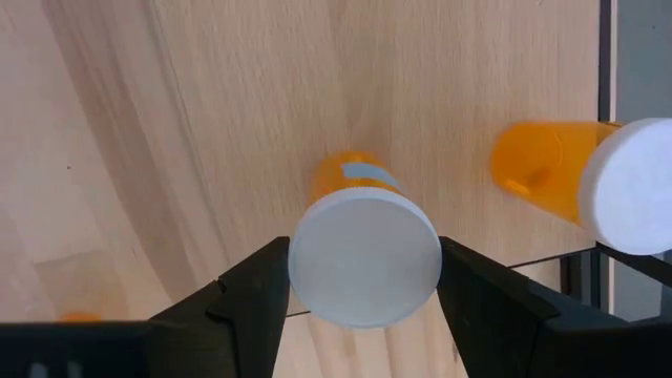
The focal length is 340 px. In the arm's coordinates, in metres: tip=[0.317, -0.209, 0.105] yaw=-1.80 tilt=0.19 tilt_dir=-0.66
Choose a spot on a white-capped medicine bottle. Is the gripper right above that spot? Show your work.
White-capped medicine bottle: pixel (362, 252)
Spot straight below the gripper: (366, 248)
Offset right in the picture ~ -0.004 m
Offset up in the picture ~ 0.004 m
Picture right, in the arm's axes = (cos(yaw), sin(yaw)) = (cos(-1.80), sin(-1.80)) = (-0.227, -0.974)
Picture up, in the arm's axes = (-sin(yaw), cos(yaw)) = (0.974, -0.227)
Move = offset right * picture right + offset up * picture up = -0.004 * (-0.227, -0.974) + 0.004 * (0.974, -0.227) = (0.005, 0.003) m
Target = tip + move = (0.317, -0.209) + (0.005, 0.003) = (0.322, -0.206) m
Distance to move = sqrt(0.005**2 + 0.003**2) = 0.006 m
Lined up (within 0.02 m)? 0.006 < 0.02, so yes
